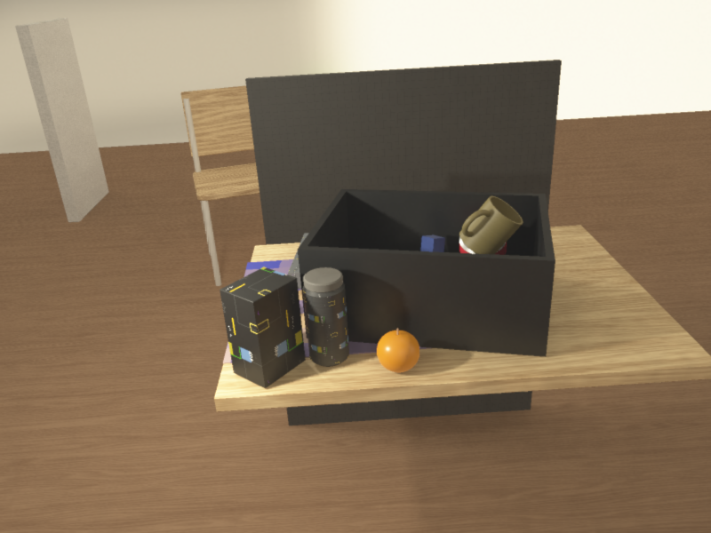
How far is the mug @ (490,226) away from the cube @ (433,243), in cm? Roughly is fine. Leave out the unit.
16
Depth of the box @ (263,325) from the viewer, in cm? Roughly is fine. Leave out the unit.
91
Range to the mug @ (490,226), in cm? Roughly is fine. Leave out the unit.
104
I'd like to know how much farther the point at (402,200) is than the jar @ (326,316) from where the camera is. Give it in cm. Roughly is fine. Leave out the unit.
28
